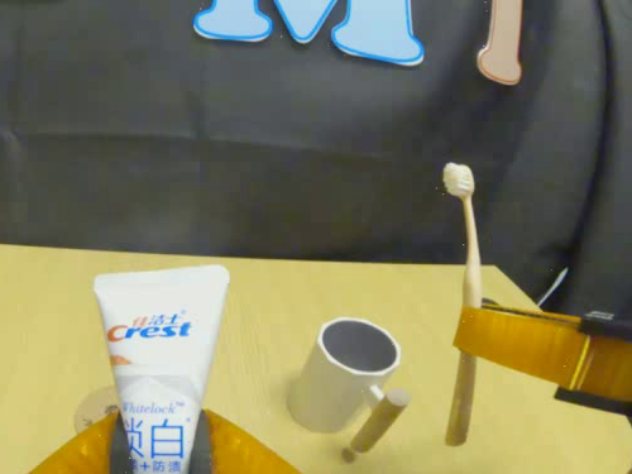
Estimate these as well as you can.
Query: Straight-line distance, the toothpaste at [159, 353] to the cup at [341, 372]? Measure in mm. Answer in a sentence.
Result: The distance of the toothpaste at [159, 353] from the cup at [341, 372] is about 284 mm.
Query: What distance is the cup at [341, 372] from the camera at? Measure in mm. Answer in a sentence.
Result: Along the camera's viewing axis, the cup at [341, 372] is 365 mm out.
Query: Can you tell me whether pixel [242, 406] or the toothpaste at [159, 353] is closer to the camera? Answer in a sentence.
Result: When pixel [242, 406] and the toothpaste at [159, 353] are compared by distance to the camera, the closer is the toothpaste at [159, 353].
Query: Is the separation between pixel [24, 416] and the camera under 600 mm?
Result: Yes.
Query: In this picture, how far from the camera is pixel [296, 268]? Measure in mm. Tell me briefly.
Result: The distance from the camera to pixel [296, 268] is 754 mm.
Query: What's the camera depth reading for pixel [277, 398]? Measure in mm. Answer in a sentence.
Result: From where the picture was taken, pixel [277, 398] is about 440 mm away.
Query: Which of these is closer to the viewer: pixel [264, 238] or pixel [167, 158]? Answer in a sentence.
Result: Pixel [264, 238] and pixel [167, 158] differ in depth, and the closer of them is pixel [167, 158].
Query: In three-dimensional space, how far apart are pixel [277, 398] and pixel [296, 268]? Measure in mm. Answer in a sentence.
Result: The actual distance between pixel [277, 398] and pixel [296, 268] is close to 346 mm.
